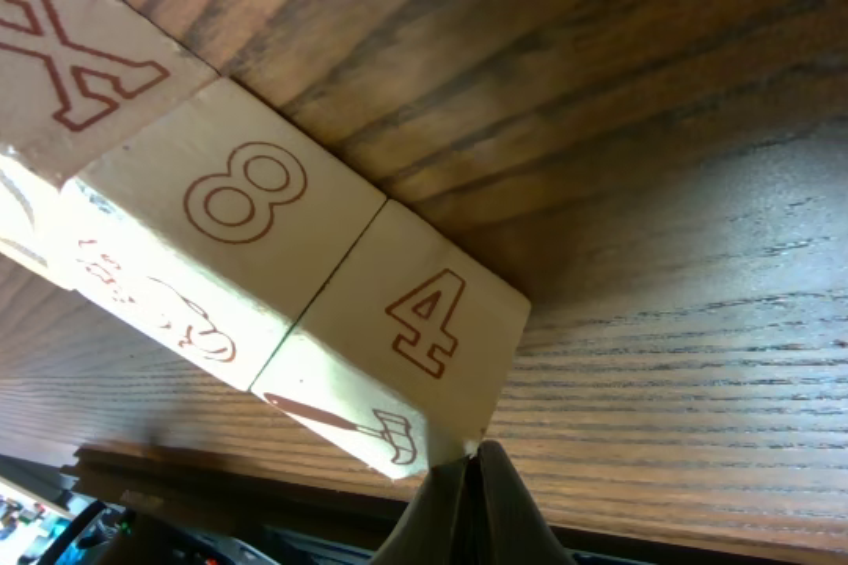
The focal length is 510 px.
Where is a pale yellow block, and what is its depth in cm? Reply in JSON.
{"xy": [217, 212], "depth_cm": 7.2}
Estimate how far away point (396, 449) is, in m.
0.081
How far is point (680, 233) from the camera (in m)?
0.071
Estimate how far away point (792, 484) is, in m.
0.102
